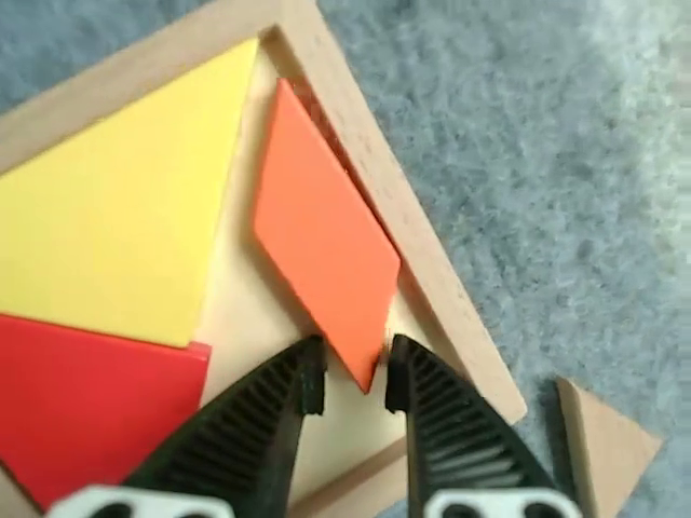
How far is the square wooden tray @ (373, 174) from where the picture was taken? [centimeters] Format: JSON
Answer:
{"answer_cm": 11.3}
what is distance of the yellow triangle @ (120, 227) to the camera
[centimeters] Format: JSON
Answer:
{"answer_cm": 10.2}
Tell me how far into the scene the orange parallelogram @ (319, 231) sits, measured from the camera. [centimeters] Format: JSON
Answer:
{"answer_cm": 11.1}
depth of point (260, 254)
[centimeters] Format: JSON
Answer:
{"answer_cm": 11.7}
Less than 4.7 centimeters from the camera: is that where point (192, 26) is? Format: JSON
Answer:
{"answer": false}
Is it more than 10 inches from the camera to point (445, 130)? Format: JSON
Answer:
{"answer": false}
